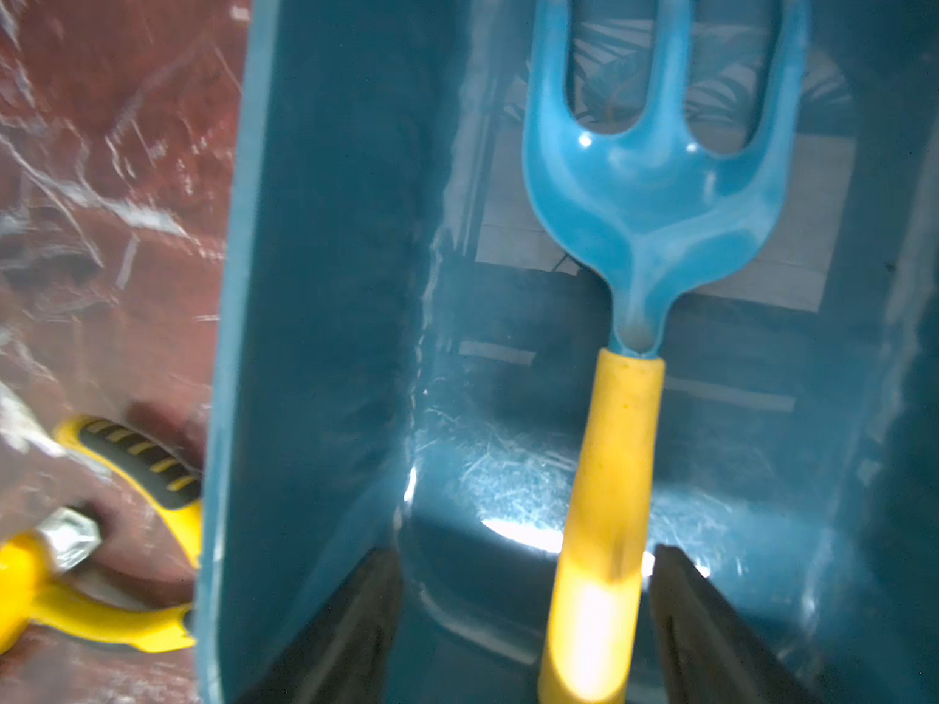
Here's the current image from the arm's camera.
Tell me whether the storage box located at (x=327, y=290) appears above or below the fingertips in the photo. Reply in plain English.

In the photo, the storage box located at (x=327, y=290) is above the fingertips.

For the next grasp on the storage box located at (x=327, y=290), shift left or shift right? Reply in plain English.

In the photo, the storage box located at (x=327, y=290) is found to the left of the gripper.

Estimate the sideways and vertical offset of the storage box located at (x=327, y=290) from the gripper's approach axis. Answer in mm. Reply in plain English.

To center the storage box located at (x=327, y=290) on the tool axis, the gripper moves 47 millimetres left and 53 millimetres up.

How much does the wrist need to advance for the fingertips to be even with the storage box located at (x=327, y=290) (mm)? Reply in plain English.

To be level with the storage box located at (x=327, y=290), the gripper must still advance 28 millimetres.

